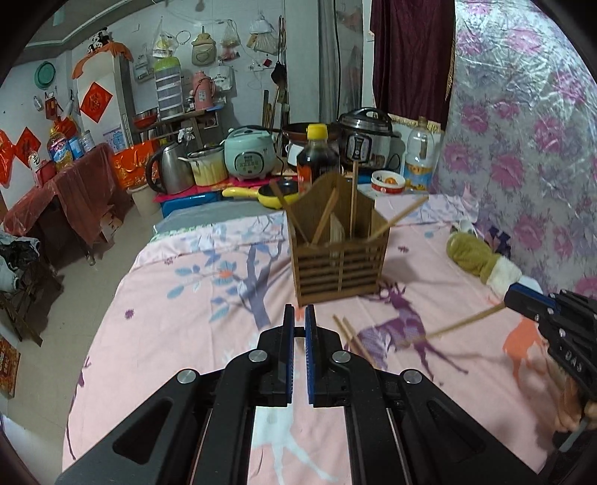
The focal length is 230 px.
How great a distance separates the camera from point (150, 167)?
779mm

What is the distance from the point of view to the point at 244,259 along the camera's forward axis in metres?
0.483

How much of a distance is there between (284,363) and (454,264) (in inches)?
19.59

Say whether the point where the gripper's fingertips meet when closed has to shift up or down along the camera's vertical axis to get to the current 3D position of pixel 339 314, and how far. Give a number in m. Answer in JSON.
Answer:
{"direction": "down", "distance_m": 0.062}

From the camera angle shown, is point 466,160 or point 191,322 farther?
point 466,160

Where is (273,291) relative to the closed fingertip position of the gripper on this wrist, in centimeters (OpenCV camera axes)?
(-4.6, 3.1, 27.3)

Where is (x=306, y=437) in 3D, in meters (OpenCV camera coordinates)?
(0.007, 0.213, 0.205)

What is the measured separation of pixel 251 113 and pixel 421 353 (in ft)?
8.059

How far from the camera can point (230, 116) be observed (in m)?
1.975

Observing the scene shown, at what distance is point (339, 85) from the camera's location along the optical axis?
1.648 metres

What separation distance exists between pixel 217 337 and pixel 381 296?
283mm

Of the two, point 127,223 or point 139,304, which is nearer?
point 139,304

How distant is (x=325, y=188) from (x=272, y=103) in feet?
7.208

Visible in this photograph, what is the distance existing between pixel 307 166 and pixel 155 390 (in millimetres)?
419

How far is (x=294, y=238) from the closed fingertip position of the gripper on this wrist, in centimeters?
18.5

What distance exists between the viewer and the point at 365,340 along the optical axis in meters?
0.313

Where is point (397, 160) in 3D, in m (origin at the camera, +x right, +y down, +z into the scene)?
(0.469, -0.451, 0.967)

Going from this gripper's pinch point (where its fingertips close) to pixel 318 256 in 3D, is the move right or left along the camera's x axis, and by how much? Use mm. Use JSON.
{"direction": "right", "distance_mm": 26}

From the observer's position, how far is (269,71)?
5.668 feet

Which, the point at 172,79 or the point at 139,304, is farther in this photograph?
the point at 172,79

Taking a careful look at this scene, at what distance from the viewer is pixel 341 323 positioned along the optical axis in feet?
1.124

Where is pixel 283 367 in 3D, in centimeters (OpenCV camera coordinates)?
(-0.6, 4.3, 7.9)

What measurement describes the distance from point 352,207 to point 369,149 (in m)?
0.662

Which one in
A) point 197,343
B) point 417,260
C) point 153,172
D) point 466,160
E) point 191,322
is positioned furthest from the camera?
point 153,172

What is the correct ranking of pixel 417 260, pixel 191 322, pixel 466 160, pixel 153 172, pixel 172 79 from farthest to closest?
1. pixel 172 79
2. pixel 153 172
3. pixel 466 160
4. pixel 417 260
5. pixel 191 322

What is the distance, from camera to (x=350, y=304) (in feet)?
1.220

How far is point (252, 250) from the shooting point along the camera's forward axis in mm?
508
